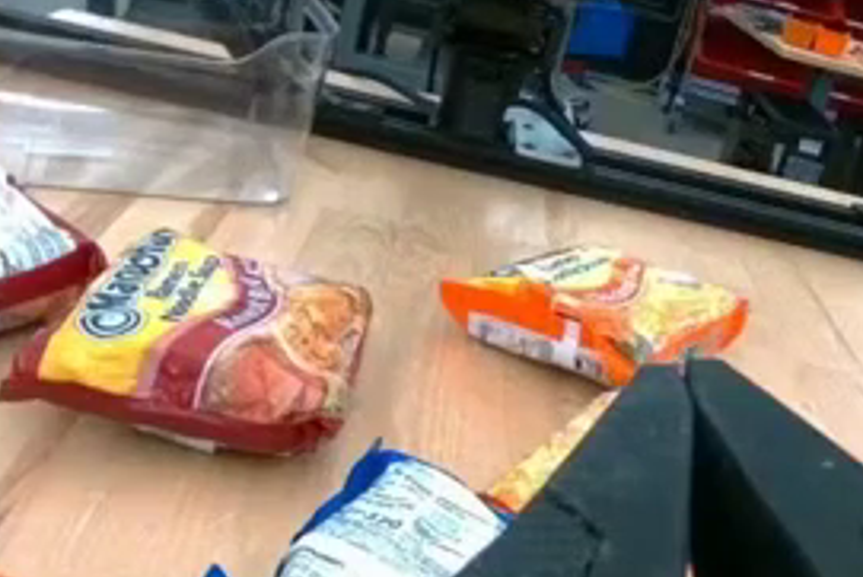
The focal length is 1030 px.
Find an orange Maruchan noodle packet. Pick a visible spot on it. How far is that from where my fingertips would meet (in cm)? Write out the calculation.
Where the fingertips would meet: pixel (676, 400), depth ~ 10.9 cm
Orange Maruchan noodle packet: pixel (593, 314), depth ~ 48.8 cm
Forward = object depth - fingertip depth = 48.8 - 10.9 = 37.9 cm
Right of the fingertips ~ -0.2 cm
Down from the fingertips ~ 2.4 cm
Distance = sqrt(forward**2 + right**2 + down**2) = sqrt(37.9**2 + (-0.2)**2 + 2.4**2) = 38.0 cm
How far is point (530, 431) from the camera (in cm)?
43.9
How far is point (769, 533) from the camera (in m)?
0.072
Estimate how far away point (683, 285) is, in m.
0.554
